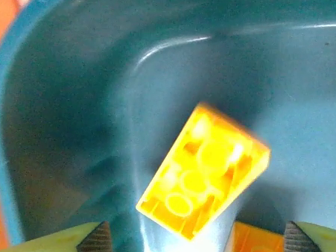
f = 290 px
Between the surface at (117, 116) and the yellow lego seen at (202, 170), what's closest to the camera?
The yellow lego seen at (202, 170)
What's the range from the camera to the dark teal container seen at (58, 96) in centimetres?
10.7 cm
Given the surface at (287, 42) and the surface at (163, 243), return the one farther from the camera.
The surface at (163, 243)
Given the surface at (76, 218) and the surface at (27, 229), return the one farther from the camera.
The surface at (76, 218)
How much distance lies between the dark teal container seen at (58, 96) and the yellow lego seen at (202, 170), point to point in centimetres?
6.2 cm
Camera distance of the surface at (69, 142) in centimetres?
11.7 cm
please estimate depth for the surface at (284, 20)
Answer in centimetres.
11.7 cm
